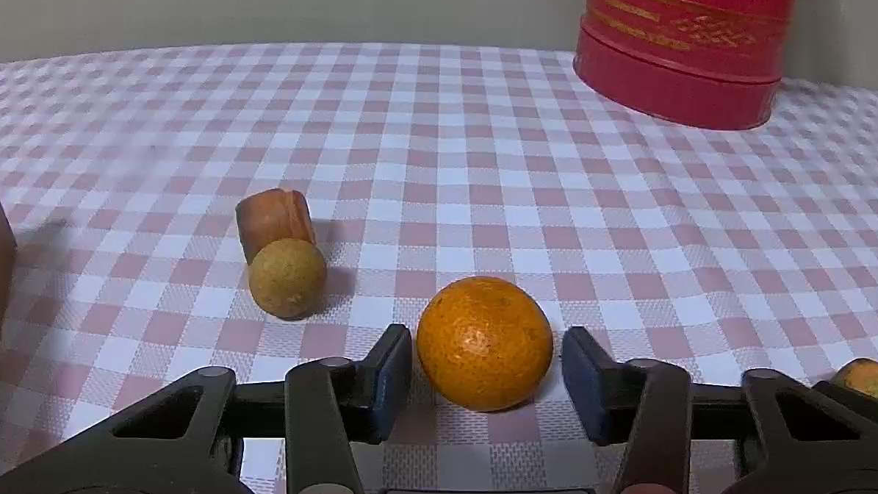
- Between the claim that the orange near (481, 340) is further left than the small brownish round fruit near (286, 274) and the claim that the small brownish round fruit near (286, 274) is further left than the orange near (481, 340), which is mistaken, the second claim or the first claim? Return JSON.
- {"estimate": "the first claim"}
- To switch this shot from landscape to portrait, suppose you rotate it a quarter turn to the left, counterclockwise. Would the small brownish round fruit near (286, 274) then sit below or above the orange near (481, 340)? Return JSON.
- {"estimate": "below"}
